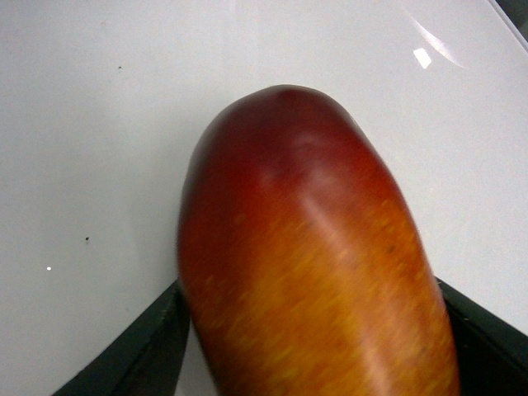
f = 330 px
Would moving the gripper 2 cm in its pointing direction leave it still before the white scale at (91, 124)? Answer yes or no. Yes.
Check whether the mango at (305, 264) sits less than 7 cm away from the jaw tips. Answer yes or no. Yes.
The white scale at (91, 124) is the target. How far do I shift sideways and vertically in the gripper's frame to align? Left by 7.4 cm; up by 3.5 cm.
